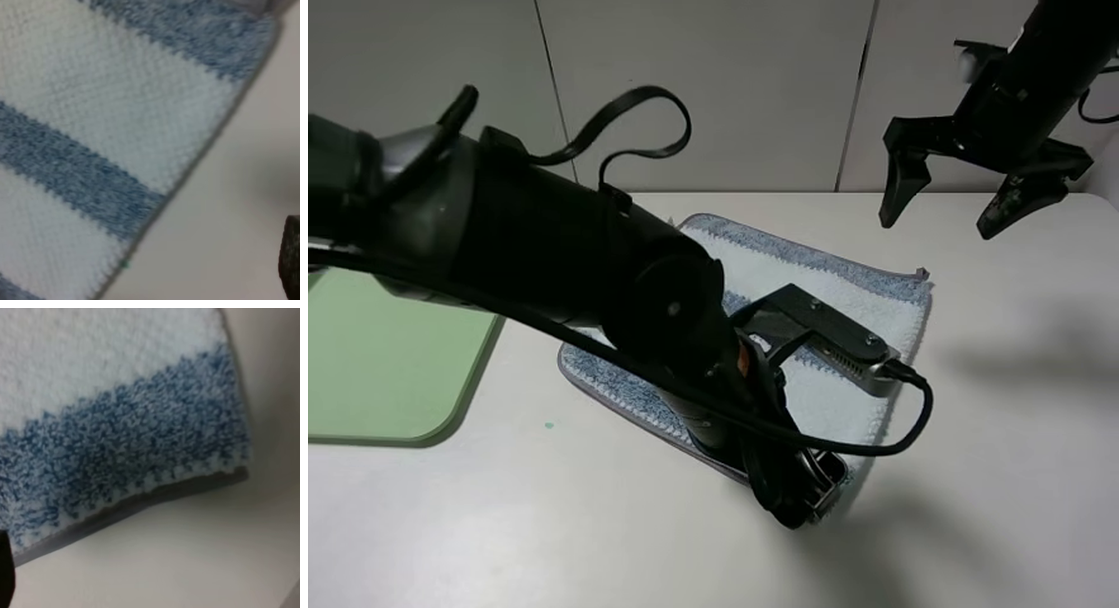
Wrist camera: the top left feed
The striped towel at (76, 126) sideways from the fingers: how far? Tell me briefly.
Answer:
I'd say 30 millimeters to the left.
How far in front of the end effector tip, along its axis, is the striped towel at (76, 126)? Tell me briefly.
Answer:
164 millimeters forward.
